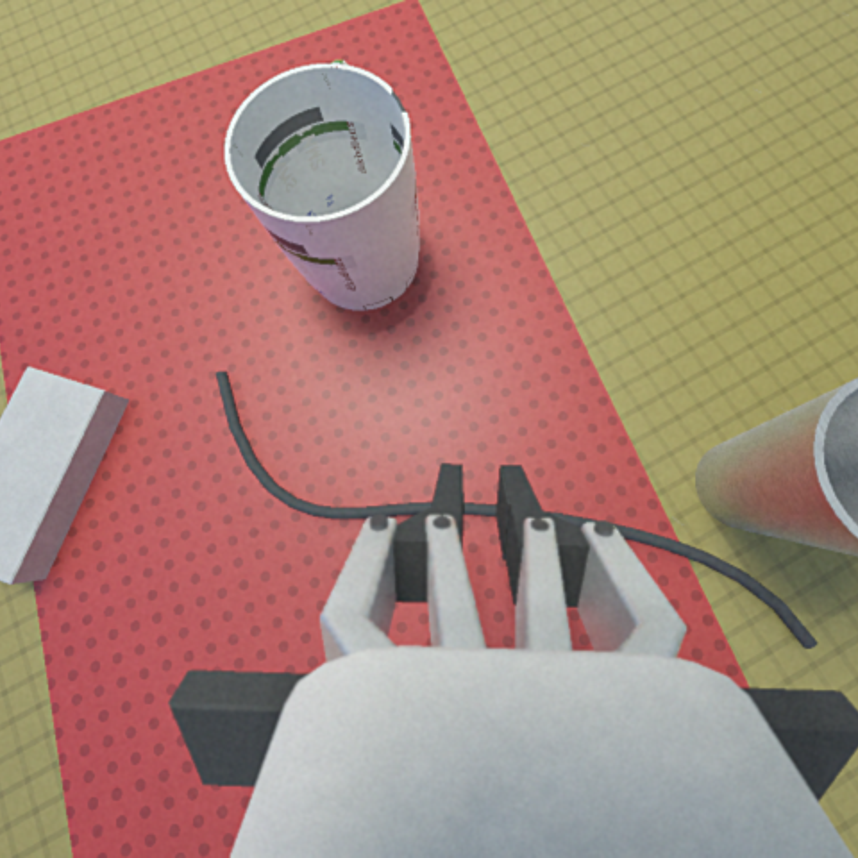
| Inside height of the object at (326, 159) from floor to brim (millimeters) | 81 |
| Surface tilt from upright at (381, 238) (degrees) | 1 |
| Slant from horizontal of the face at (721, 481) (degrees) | 83 |
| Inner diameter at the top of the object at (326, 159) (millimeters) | 78 |
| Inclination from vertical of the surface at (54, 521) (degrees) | 0 |
